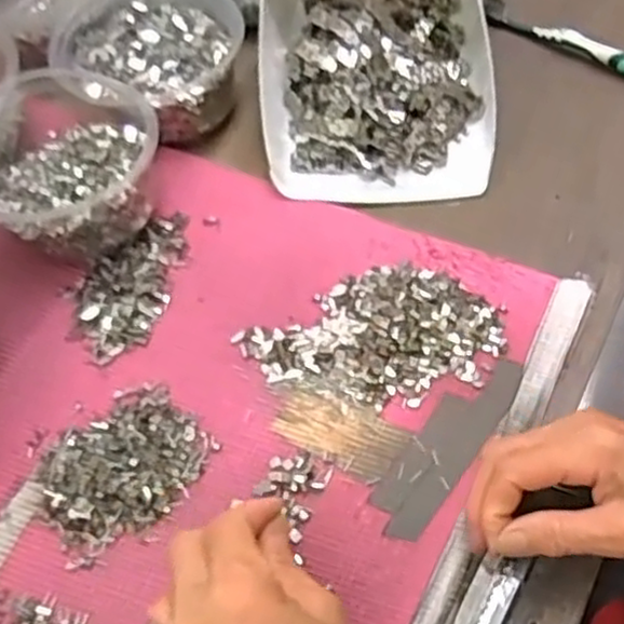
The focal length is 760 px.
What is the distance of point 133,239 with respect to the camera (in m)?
0.515

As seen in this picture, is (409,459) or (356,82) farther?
(356,82)

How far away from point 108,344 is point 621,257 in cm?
31.3

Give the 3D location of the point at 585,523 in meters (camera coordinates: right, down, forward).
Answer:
(0.122, 0.094, 0.314)

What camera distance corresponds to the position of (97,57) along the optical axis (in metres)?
0.561

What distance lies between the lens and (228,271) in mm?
499

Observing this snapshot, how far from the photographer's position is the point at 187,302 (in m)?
0.490

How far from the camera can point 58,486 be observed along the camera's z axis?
432mm

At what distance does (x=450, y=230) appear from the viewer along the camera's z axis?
19.36 inches

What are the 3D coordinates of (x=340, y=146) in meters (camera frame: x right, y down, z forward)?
(0.024, -0.104, 0.529)

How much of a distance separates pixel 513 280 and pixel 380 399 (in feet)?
0.370

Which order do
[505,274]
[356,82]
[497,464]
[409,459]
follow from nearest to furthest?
[497,464] → [409,459] → [505,274] → [356,82]

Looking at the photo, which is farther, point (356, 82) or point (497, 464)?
point (356, 82)

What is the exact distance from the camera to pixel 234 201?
52.9cm

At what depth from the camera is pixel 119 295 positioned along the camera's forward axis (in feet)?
1.626

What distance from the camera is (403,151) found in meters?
0.525

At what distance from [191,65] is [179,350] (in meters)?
0.193

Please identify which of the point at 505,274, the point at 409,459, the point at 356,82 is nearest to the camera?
the point at 409,459

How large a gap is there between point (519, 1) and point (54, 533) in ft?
1.573

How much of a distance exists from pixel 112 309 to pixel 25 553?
0.484 feet

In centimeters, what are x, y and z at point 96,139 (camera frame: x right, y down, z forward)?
(-11.9, -9.6, 51.3)

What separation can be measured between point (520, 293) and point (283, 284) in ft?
0.475
